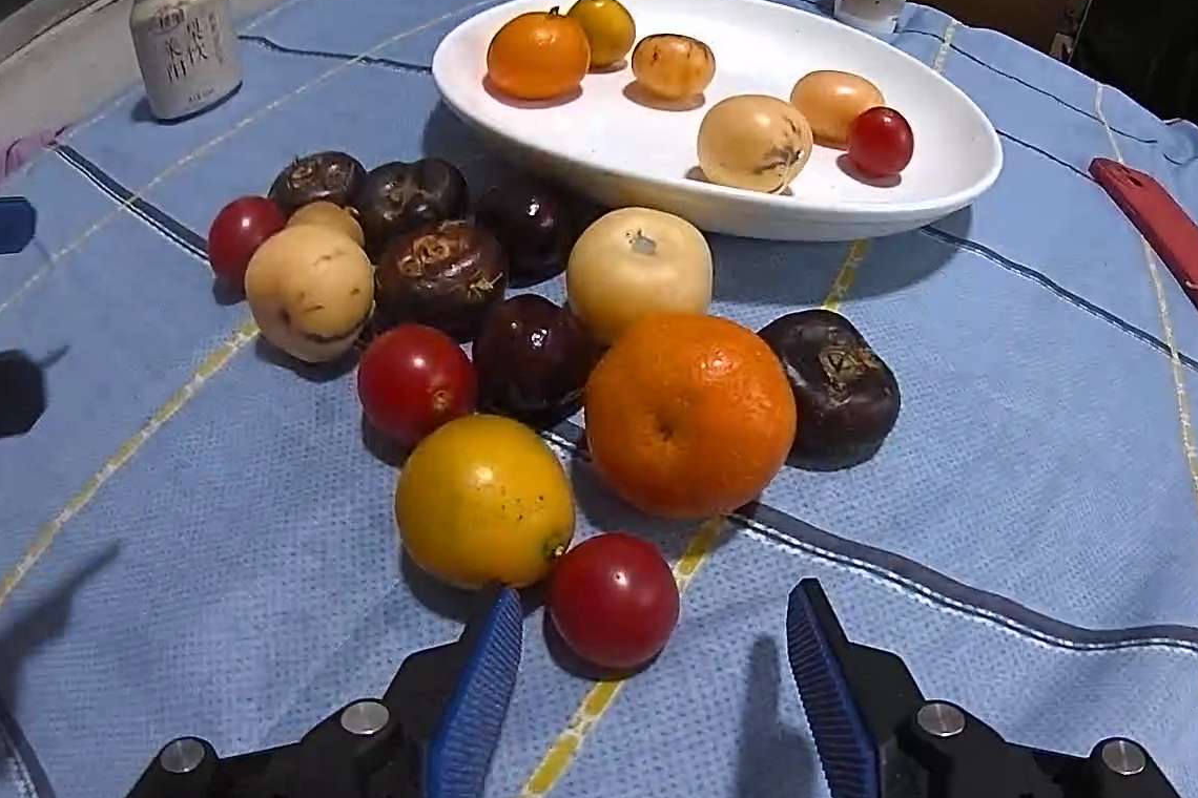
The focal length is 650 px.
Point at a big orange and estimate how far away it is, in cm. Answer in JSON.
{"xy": [690, 414], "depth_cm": 12.9}
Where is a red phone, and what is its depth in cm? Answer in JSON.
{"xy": [1169, 229], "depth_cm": 28.8}
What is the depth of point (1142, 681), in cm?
12.3
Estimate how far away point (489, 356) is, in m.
0.16
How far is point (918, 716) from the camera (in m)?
0.08
